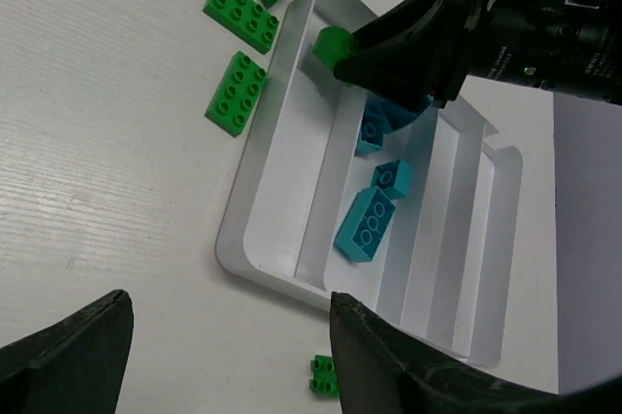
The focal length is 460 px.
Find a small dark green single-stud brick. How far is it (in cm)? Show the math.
Location: (333, 46)
Opposite edges: (318, 58), (349, 31)
Span in pixels = sqrt((349 - 318)^2 + (58 - 31)^2) = 41 px
True span ≈ 3.4 cm
Depth = focal length * true span / span in pixels = 460 * 3.4 / 41 = 38.1 cm
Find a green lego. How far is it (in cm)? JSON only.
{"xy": [229, 6], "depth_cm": 37.1}
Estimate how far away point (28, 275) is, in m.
0.284
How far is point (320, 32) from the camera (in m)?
0.399
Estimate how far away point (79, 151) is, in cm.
30.6
